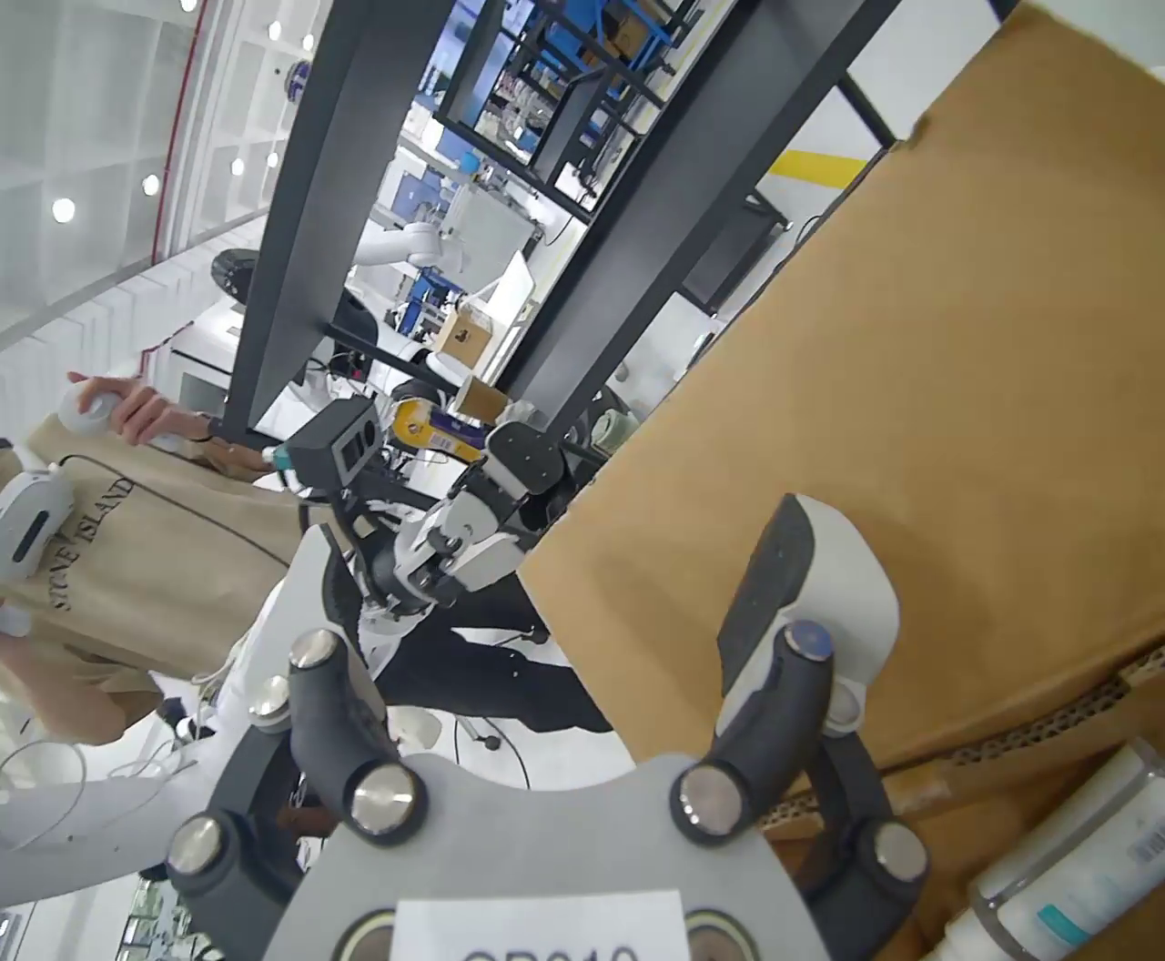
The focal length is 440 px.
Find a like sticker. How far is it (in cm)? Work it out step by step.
Position in the image: (541, 928)
Opposite edges: (395, 925), (684, 925)
Apparent span = 684 − 395 = 289 px
Real span ≈ 3.1 cm
Depth = focal length × real span ÷ apparent span = 440 × 3.1 ÷ 289 = 4.7 cm
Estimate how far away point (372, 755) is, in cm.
6.4
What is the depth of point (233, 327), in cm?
410.7
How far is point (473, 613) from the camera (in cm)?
80.8
